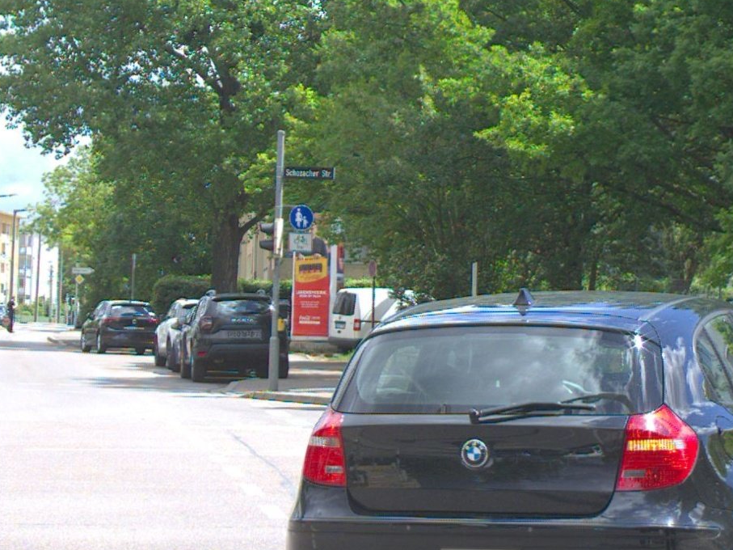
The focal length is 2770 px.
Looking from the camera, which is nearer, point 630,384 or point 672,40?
point 630,384

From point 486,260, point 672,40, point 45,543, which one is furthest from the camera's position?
point 486,260

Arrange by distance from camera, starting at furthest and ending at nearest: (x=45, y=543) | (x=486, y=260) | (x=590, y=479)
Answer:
(x=486, y=260) > (x=45, y=543) > (x=590, y=479)

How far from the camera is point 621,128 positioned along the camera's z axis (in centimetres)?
4210

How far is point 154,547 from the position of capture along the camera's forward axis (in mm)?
15311

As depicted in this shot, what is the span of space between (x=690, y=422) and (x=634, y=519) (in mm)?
385

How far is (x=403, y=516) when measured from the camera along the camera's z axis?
377 inches

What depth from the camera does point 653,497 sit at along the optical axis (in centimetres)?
956

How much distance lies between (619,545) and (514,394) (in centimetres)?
105

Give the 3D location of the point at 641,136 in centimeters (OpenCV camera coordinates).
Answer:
(415, -208, 4214)

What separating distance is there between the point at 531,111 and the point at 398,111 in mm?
5078

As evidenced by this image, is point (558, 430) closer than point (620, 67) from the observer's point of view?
Yes

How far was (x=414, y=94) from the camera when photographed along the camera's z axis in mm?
49351

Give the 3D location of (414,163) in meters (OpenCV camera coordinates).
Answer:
(0.81, -1.88, 47.28)

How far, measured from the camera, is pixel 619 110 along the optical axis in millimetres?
42516

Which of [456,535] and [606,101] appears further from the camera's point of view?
[606,101]

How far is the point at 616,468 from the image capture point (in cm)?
938

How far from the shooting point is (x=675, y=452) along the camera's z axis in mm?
9537

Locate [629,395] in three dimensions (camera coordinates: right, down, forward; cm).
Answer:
(94, 43, 1002)

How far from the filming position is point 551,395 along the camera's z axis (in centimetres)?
1016

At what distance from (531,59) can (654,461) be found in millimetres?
34605

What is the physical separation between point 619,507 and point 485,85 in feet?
116

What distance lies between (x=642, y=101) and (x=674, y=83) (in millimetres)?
1372
